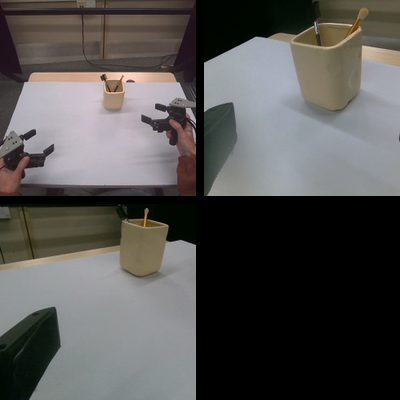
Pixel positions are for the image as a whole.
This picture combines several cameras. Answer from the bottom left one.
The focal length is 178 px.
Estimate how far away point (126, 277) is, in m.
0.41
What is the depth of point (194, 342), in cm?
25.0
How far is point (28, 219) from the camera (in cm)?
128.6
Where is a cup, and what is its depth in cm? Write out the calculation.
Pixel: (144, 246)
Edge pixels: (140, 276), (145, 226)
Size in pixels = sqrt((145 - 140)^2 + (276 - 226)^2) = 50 px
Physical size: about 10.5 cm
Depth = focal length * physical size / size in pixels = 178 * 10.5 / 50 = 37.4 cm
